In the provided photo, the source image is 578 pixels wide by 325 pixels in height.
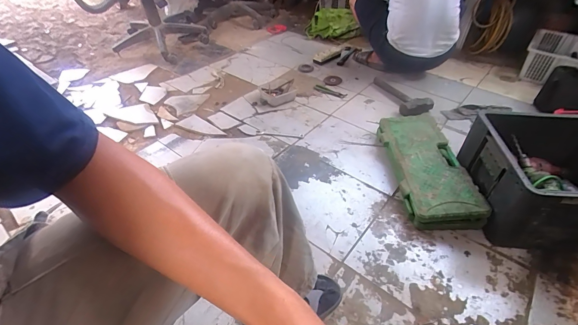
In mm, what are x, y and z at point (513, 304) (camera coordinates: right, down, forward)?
(525, 331, 724)

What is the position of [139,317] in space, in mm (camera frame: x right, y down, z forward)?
(-143, 148, 295)

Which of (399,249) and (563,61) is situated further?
(563,61)

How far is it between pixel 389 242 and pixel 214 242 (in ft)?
2.31

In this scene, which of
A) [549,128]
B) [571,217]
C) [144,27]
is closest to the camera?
[571,217]

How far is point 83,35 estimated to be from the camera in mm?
1890

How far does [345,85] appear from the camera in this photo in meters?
1.53

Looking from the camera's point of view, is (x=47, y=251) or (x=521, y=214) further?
(x=521, y=214)

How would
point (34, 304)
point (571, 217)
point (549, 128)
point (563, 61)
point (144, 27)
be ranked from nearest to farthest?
point (34, 304)
point (571, 217)
point (549, 128)
point (563, 61)
point (144, 27)

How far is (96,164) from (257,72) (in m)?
1.49

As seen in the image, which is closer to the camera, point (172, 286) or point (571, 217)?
point (172, 286)

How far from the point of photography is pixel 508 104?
138.2cm

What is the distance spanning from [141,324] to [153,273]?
50mm

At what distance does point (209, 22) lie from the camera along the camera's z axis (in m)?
2.01

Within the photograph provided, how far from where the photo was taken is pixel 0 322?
261 millimetres

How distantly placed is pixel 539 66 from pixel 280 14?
154.7cm

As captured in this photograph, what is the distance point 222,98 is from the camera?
1.42m

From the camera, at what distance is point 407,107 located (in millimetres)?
1304

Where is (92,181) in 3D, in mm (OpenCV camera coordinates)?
(-162, 15, 255)

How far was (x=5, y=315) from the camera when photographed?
0.862 ft

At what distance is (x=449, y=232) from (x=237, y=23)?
6.310ft

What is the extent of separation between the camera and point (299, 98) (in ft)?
4.69

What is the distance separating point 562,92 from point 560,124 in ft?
1.66
